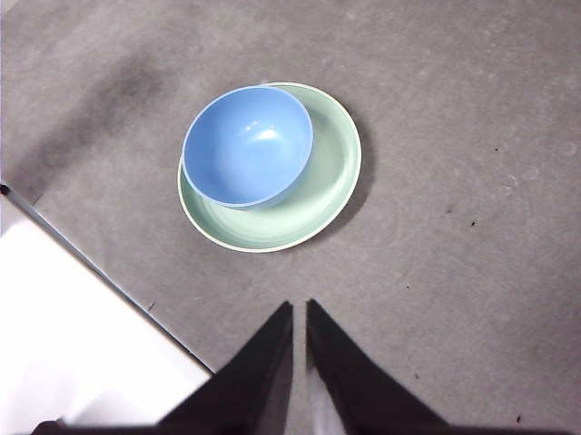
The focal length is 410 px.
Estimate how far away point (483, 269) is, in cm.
37.1
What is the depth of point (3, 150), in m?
0.561
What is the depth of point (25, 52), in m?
0.630
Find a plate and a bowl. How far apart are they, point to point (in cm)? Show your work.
Plate: pixel (319, 195), depth ≈ 42.5 cm
Bowl: pixel (249, 144), depth ≈ 46.0 cm
Gap across the image ≈ 9.7 cm
Depth gap = 46.0 - 42.5 = 3.5 cm
Total distance = √(gap across the image² + depth gap²) = √(9.7² + 3.5²) = 10.3 cm
